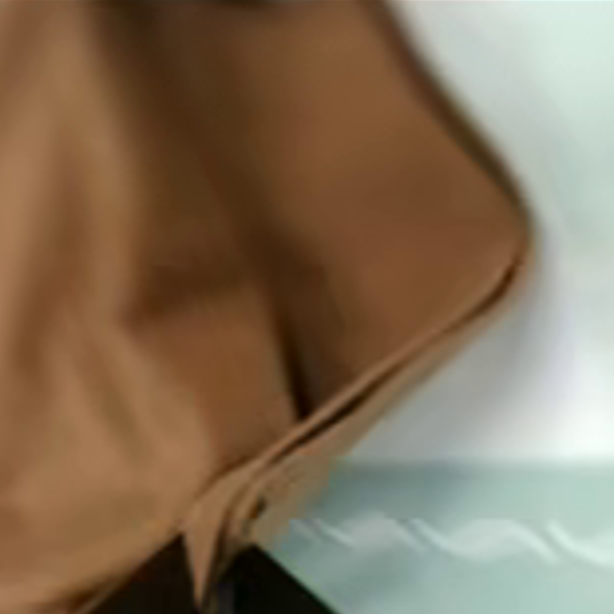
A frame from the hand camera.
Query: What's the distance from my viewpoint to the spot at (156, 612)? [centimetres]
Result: About 14.3 cm
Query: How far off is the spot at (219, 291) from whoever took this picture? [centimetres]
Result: About 23.0 cm
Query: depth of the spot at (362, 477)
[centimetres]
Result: About 24.1 cm
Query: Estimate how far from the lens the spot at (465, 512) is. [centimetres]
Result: About 22.7 cm
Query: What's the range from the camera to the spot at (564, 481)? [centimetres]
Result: About 20.9 cm
